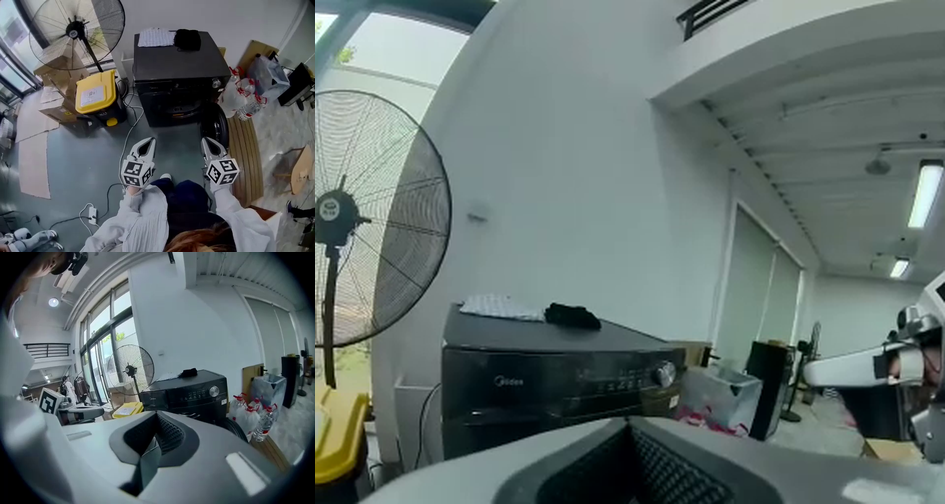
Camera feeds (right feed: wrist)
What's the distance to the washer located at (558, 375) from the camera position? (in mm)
387
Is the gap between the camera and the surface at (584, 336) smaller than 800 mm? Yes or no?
yes
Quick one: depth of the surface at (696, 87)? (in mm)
1498
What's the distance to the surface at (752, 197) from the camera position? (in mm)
2715
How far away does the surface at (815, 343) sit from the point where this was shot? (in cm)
268.4
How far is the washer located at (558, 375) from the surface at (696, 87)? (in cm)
181.8
